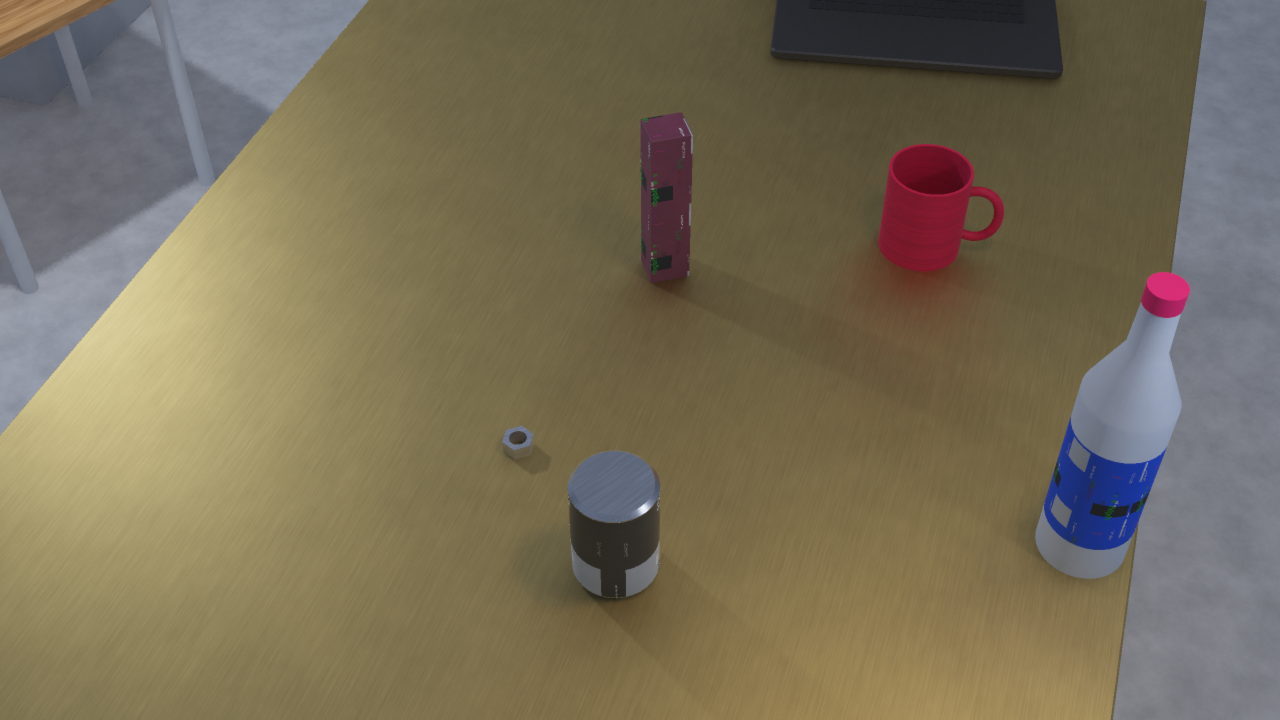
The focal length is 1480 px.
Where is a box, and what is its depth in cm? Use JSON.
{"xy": [666, 196], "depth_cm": 143.1}
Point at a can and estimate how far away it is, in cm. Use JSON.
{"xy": [614, 523], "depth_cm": 116.2}
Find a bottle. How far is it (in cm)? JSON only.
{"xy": [1115, 441], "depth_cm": 113.1}
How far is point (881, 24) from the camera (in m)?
1.813
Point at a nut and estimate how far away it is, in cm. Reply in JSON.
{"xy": [518, 436], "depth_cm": 135.6}
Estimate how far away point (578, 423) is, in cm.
137.5
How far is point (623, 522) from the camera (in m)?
1.162
